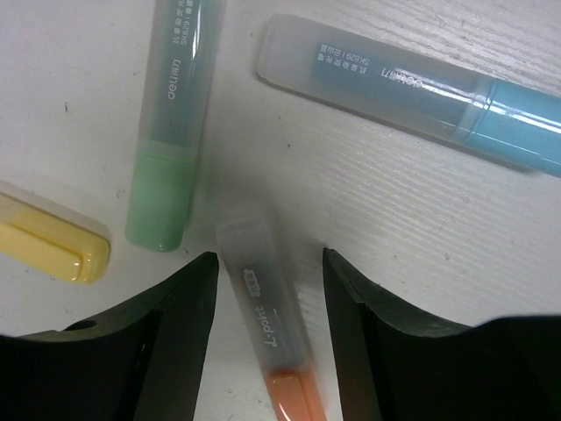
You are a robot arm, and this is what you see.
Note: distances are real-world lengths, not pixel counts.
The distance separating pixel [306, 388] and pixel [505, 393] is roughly 0.141 m.
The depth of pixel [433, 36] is 0.122 m.
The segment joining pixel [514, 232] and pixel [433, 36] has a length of 0.084 m.
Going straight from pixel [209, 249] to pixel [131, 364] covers 0.093 m.
